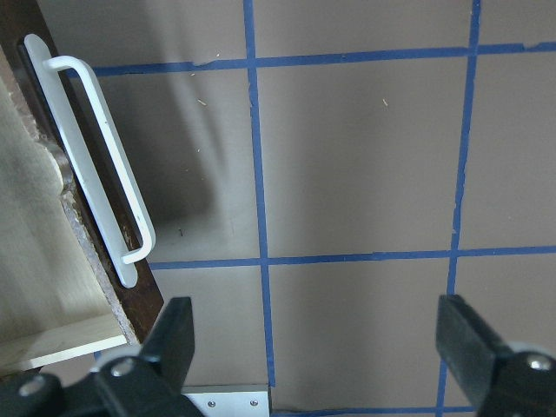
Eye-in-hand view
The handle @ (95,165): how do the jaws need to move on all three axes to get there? 16.4 cm left; 3.7 cm up; 16.8 cm forward.
